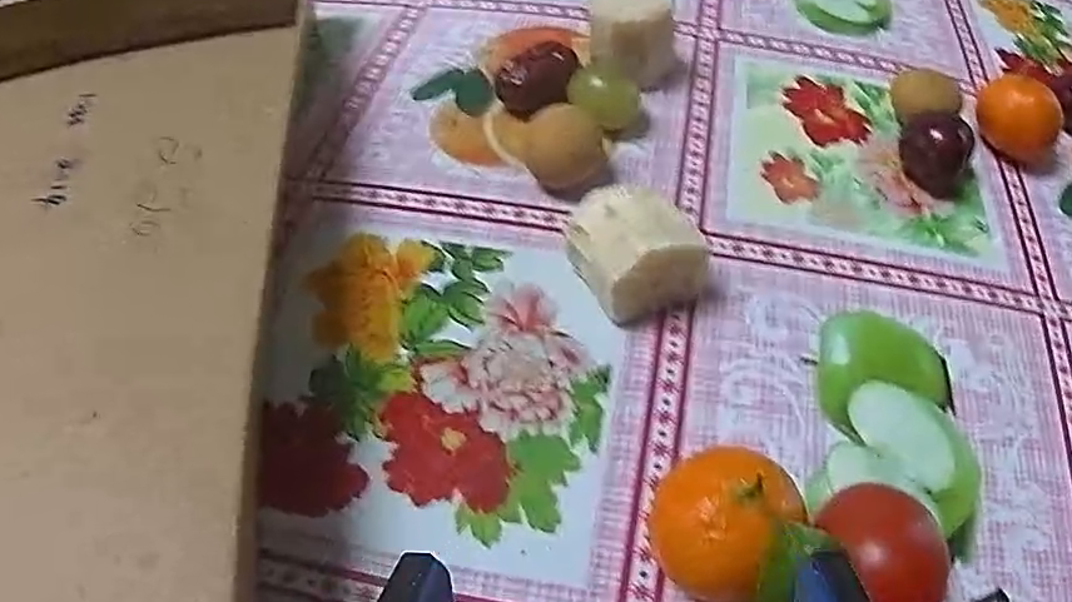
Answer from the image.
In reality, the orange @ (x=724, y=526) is 0.03 m wide.
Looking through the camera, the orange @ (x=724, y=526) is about 0.15 m away.
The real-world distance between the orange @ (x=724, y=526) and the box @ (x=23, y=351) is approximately 0.20 m.
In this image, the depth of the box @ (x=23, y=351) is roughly 0.18 m.
